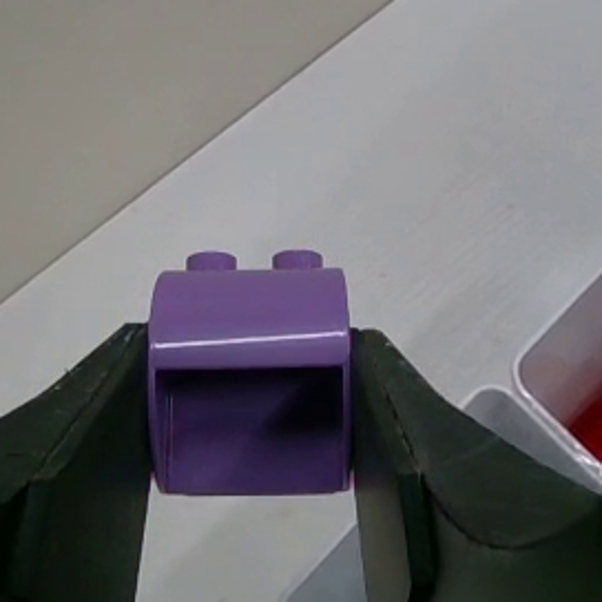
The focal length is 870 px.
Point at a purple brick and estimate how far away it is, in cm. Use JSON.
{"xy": [251, 383], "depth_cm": 14.1}
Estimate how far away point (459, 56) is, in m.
0.511
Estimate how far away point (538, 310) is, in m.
0.412
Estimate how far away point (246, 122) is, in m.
0.516
